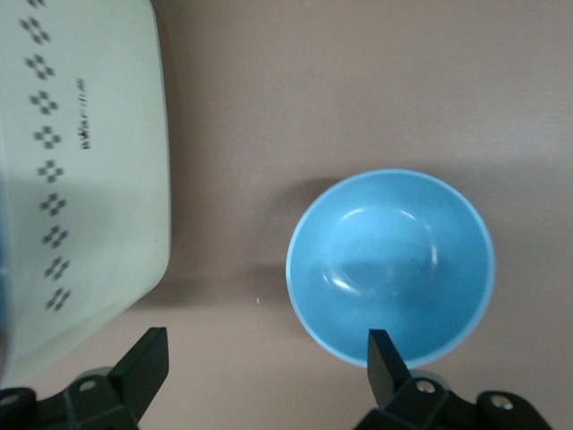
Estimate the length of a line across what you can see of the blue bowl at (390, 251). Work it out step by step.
Physical size ≈ 13.6 cm
Edges: (286, 268), (493, 268)
Apparent size = 493 − 286 = 207 px
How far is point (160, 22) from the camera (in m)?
0.267
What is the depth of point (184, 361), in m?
0.299
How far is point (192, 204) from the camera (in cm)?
28.2
